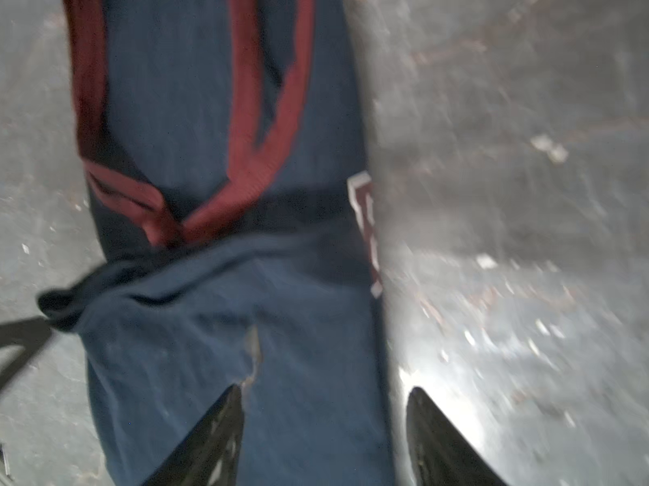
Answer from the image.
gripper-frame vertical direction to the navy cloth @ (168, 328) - down
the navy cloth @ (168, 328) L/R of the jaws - left
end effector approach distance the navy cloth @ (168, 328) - 79 mm
